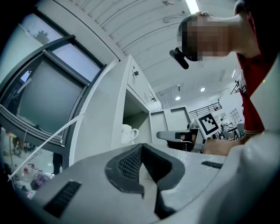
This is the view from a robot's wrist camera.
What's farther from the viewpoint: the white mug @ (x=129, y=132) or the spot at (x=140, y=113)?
The spot at (x=140, y=113)
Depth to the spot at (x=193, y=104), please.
About 438.0 centimetres
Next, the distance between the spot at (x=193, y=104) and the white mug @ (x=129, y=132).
About 590.8 centimetres
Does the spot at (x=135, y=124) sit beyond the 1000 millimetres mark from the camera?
No
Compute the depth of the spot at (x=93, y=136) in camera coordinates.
About 19.7 centimetres
